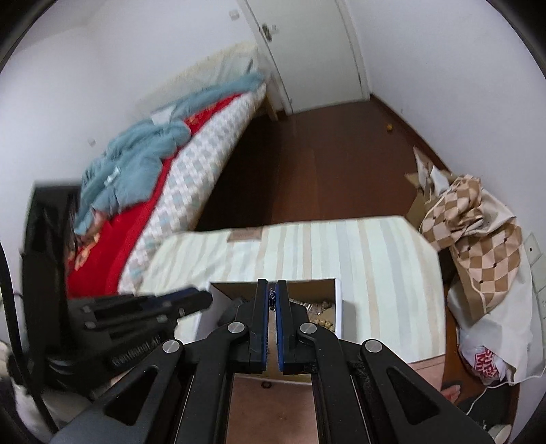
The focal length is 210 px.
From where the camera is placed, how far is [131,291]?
41.7 cm

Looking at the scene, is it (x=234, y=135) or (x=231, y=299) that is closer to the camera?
(x=231, y=299)

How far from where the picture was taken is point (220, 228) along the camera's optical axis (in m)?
1.167

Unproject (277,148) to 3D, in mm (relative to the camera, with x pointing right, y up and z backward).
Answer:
(47, 657, -1557)

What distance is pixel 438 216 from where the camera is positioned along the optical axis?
18.66 inches

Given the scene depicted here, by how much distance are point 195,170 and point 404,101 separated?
1.414 metres

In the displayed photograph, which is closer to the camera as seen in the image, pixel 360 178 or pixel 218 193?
pixel 360 178

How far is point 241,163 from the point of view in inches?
62.29

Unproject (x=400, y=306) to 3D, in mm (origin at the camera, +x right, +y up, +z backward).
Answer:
(174, -100, -233)

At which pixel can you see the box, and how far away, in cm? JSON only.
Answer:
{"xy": [337, 307], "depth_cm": 20.3}

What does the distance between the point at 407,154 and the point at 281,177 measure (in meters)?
0.835

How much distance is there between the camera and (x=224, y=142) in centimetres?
87.2

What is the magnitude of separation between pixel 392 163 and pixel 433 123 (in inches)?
14.53

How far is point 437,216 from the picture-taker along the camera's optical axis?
480mm

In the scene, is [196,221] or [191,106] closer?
[196,221]

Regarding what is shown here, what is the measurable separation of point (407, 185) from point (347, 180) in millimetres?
341

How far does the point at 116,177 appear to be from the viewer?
0.689m

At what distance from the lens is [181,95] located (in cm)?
176.1
